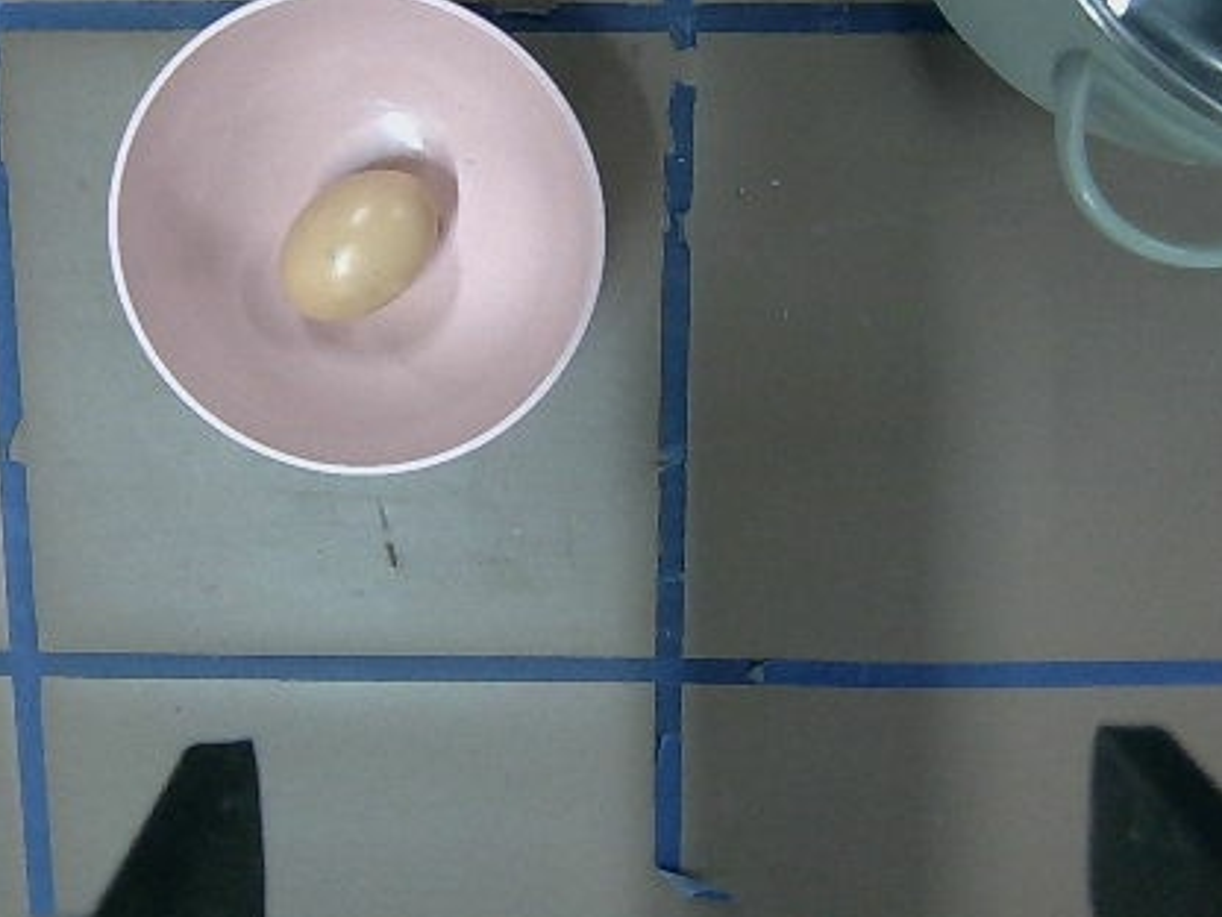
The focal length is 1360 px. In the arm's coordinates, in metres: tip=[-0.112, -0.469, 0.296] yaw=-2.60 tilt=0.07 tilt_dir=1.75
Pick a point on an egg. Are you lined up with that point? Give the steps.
Egg: at (365, 233)
Where the gripper would land: (619, 302)
Offset right in the picture ≈ -0.079 m
Offset up in the picture ≈ 0.029 m
Picture right, in the arm's axes = (cos(yaw), sin(yaw)) = (cos(-2.60), sin(-2.60)) = (-0.857, -0.516)
Picture up, in the arm's axes = (-sin(yaw), cos(yaw)) = (0.516, -0.857)
Move = offset right × picture right + offset up × picture up = -0.079 × (-0.857, -0.516) + 0.029 × (0.516, -0.857) = (0.083, 0.016) m
Goal = tip + move = (-0.112, -0.469) + (0.083, 0.016) = (-0.029, -0.453) m
Length of the move = √(0.083² + 0.016²) = 0.085 m
Lined up (within 0.02 m)? 0.085 ≥ 0.02, so no
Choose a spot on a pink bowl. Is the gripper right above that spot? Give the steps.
Pink bowl: at (312, 86)
Where the gripper would land: (619, 302)
Offset right in the picture ≈ -0.096 m
Offset up in the picture ≈ 0.074 m
Picture right, in the arm's axes = (cos(yaw), sin(yaw)) = (cos(-2.60), sin(-2.60)) = (-0.857, -0.516)
Picture up, in the arm's axes = (-sin(yaw), cos(yaw)) = (0.516, -0.857)
Move = offset right × picture right + offset up × picture up = -0.096 × (-0.857, -0.516) + 0.074 × (0.516, -0.857) = (0.120, -0.014) m
Goal = tip + move = (-0.112, -0.469) + (0.120, -0.014) = (0.008, -0.483) m
Length of the move = √(0.120² + (-0.014)²) = 0.121 m
Lined up (within 0.02 m)? 0.121 ≥ 0.02, so no
